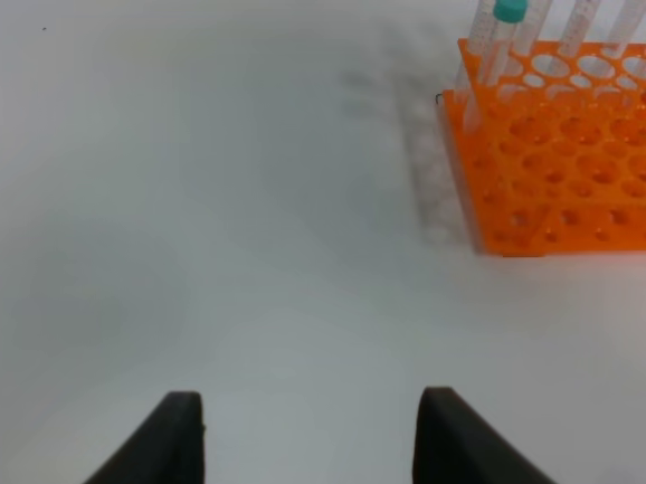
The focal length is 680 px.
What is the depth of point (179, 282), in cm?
37.7
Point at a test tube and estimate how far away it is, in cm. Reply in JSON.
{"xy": [530, 28], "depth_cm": 41.1}
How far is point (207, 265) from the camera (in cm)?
38.6
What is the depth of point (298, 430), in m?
0.330
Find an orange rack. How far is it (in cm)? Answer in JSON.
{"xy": [550, 170], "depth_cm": 39.2}
